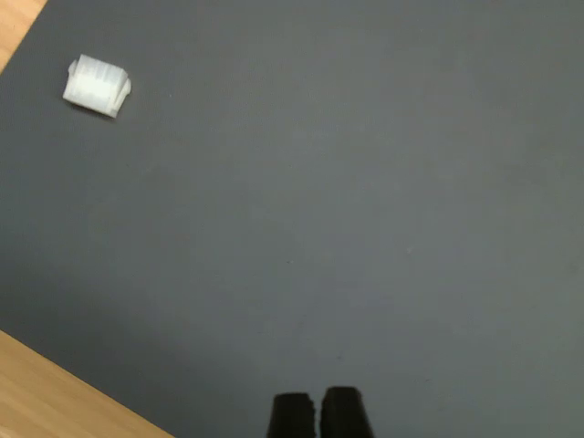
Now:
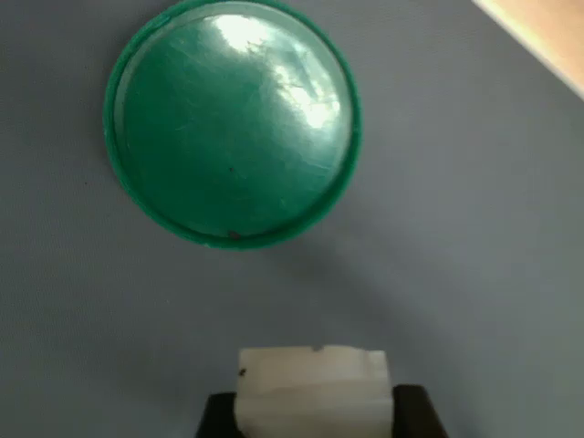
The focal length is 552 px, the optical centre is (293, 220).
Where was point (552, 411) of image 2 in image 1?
out of view
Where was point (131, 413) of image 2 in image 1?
[389, 161]
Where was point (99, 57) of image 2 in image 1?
out of view
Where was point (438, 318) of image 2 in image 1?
out of view
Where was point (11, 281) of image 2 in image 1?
[305, 47]
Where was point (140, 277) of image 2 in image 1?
[395, 41]
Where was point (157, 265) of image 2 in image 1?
[408, 30]
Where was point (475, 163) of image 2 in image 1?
out of view
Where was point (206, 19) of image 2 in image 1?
out of view
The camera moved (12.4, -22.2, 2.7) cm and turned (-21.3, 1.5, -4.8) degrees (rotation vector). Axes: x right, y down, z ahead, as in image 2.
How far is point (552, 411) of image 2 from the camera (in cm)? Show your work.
Same point in image 1: out of view, so can't triangulate
Depth by eye: about 25.7 cm
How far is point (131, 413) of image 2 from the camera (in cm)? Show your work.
Same point in image 1: (389, 161)
Lens distortion: small
Without the rotation = (389, 161) rotated by (21.3, -1.5, 4.8) degrees = (399, -56)
Shift in y = -56 - 413 = -469 px
Pixels from centre = -56 - 220 = -276 px
Depth = (focal length * move down - pixels from centre * move ahead) / shift = (552 * (-22.2) - (-276) * 2.7) / (-469) = (-12254.4 - (-745.2)) / (-469) = -11509.2 / (-469) = 24.5 cm
